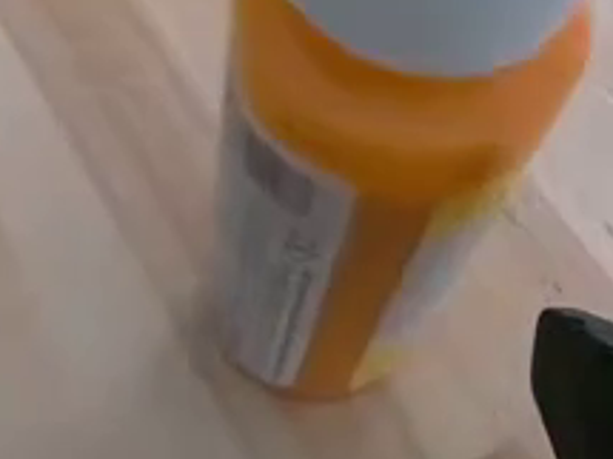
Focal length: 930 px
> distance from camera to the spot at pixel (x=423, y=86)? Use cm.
8.2 cm
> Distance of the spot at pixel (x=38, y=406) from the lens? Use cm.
14.6 cm
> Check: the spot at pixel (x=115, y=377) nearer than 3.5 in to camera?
No
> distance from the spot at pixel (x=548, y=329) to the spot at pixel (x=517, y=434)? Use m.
0.036 m
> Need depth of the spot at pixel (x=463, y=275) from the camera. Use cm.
16.5 cm
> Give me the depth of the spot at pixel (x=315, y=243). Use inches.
4.0 in
